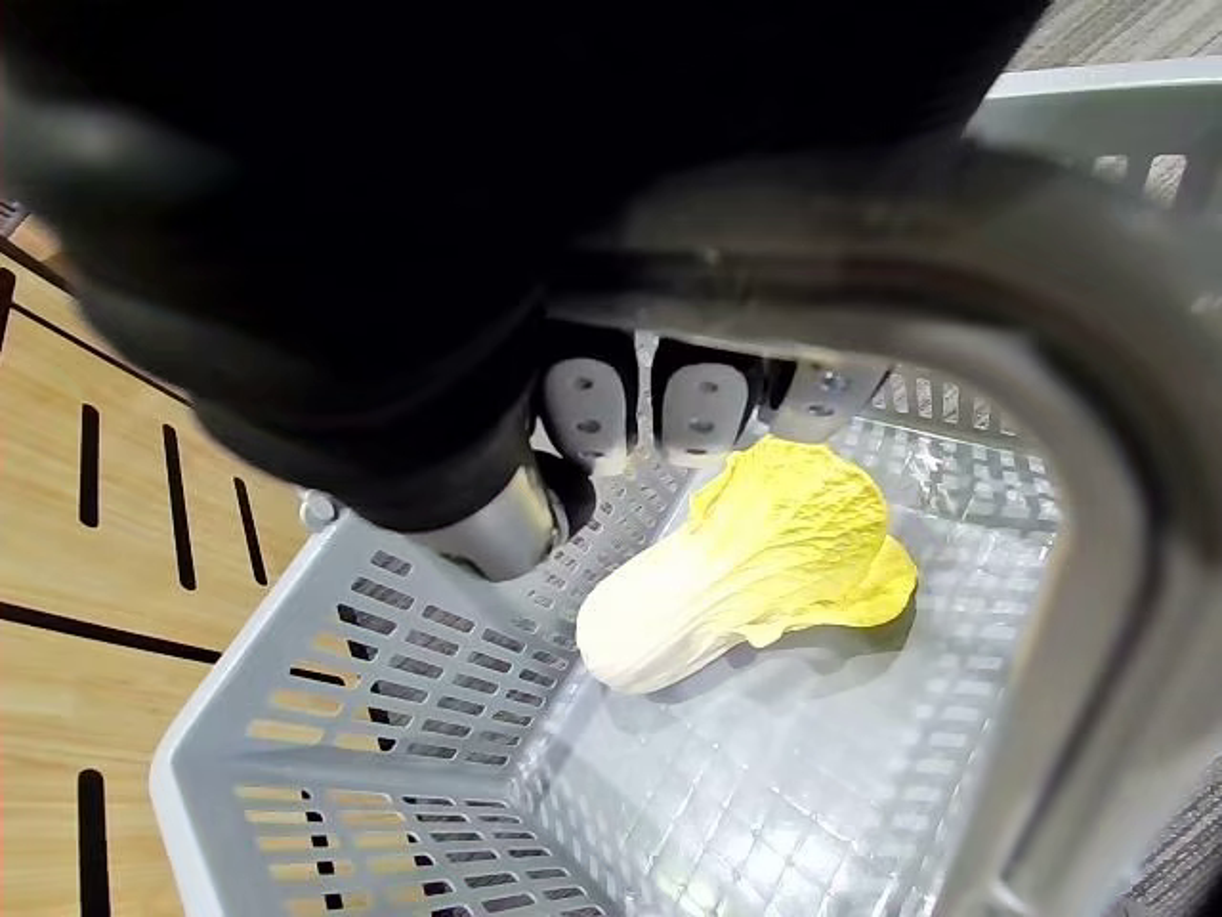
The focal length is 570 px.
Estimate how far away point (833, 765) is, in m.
0.28
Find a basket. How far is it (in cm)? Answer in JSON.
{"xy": [401, 746], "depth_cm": 29.4}
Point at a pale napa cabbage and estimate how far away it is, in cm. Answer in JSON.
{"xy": [783, 549], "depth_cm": 28.2}
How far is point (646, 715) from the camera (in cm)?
32.9
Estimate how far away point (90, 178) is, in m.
0.04
